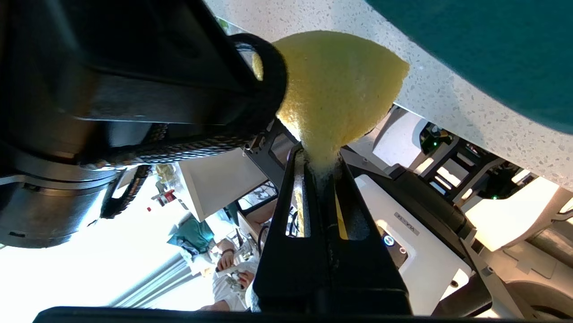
Pixel (121, 105) vs pixel (491, 236), which is nearer the lens?
Answer:
For pixel (121, 105) versus pixel (491, 236), closer to the camera is pixel (121, 105).
What is the Euclidean distance between pixel (506, 301) and pixel (438, 176)?
Answer:
The estimated distance from pixel (438, 176) to pixel (506, 301) is 56.8 centimeters.
Let me know the depth of pixel (466, 110).
Answer:
Judging by eye, pixel (466, 110) is 25.7 centimeters from the camera.
How far away from the viewer does pixel (383, 156) sit?
Answer:
Pixel (383, 156) is at a depth of 114.4 centimeters.
Compute the norm of the vector from pixel (121, 105) to pixel (491, 236).
Answer:
Straight-line distance, pixel (121, 105) to pixel (491, 236): 115.9 centimeters.
Range to pixel (438, 176)?
Answer:
Measured from the camera, pixel (438, 176) is 87.3 centimeters away.
What depth would a depth sensor at the camera report for pixel (42, 186)?
Answer:
The depth of pixel (42, 186) is 11.1 centimeters.
How far from pixel (42, 186) is pixel (466, 110)?
Answer:
A string stretched from pixel (466, 110) to pixel (42, 186) would measure 30.0 centimeters.
